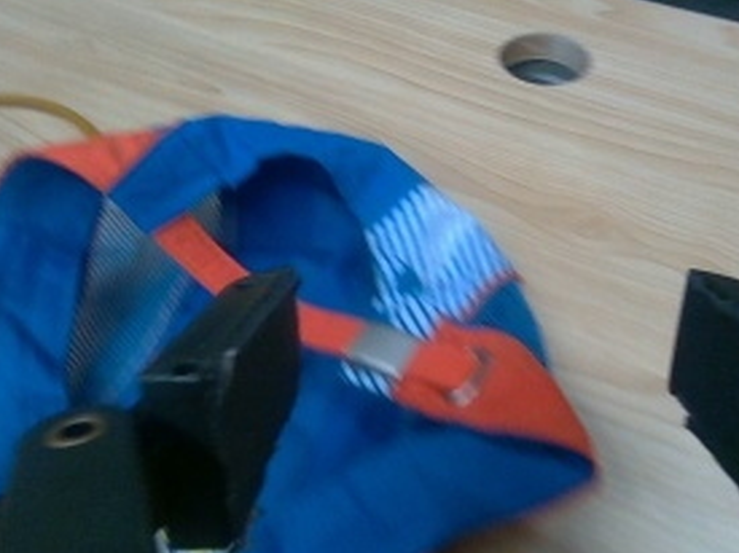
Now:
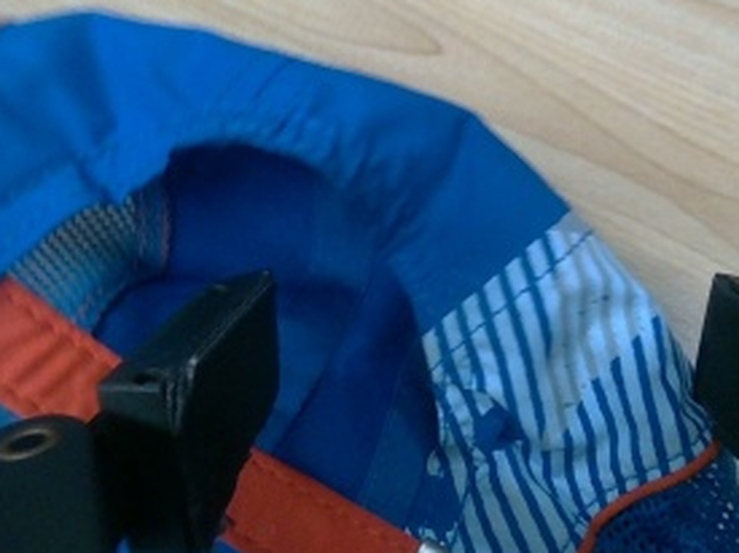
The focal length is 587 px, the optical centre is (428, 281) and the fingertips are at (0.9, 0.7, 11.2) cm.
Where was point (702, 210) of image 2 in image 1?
[521, 212]
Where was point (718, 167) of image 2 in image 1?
[530, 194]
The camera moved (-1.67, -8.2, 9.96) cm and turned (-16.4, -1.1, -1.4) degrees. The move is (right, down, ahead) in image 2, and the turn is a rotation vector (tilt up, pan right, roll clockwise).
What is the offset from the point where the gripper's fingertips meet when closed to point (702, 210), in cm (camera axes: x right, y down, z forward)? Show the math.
Same point in image 1: (521, 212)
Lens distortion: small
With the camera's turn undone = (521, 212) rotated by (16.4, 1.1, 1.4) degrees = (544, 33)
Shift in y = 33 − 210 = -177 px
Pixels from centre = 33 − 281 = -248 px
Depth = (focal length × move down − pixels from centre × move ahead) ÷ shift = (587 × (-8.2) − (-248) × 9.96) ÷ (-177) = (-4813.4 − (-2470.08)) ÷ (-177) = -2343.32 ÷ (-177) = 13.2 cm
Right of the camera = (x − centre x) × depth ÷ focal length = (702 − 428) × 13.2 ÷ 587 = 6.2 cm
Down from the camera = (y − centre y) × depth ÷ focal length = (210 − 281) × 13.2 ÷ 587 = -1.6 cm
From the fingertips = (right, down, depth) − fingertips = (6.2, -1.6, 13.2) − (0.9, 0.7, 11.2) = (5.3, -2.3, 2.0) cm
Is that point where the fingertips would close? no
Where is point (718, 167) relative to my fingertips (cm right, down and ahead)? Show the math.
Same point in image 1: (530, 194)
Lens distortion: small
With the camera's turn undone = (530, 194) rotated by (16.4, 1.1, 1.4) degrees = (556, 12)
Shift in x = 556 − 718 = -162 px
Pixels from centre = 556 − 428 = 128 px
Depth = (focal length × move right − pixels from centre × move ahead) ÷ shift = (587 × (-1.67) − 128 × 9.96) ÷ (-162) = (-980.29 − 1274.88) ÷ (-162) = -2255.17 ÷ (-162) = 13.9 cm
Right of the camera = (x − centre x) × depth ÷ focal length = (718 − 428) × 13.9 ÷ 587 = 6.9 cm
Down from the camera = (y − centre y) × depth ÷ focal length = (167 − 281) × 13.9 ÷ 587 = -2.7 cm
From the fingertips = (right, down, depth) − fingertips = (6.9, -2.7, 13.9) − (0.9, 0.7, 11.2) = (6.0, -3.4, 2.7) cm
Is that point where the fingertips would close? no
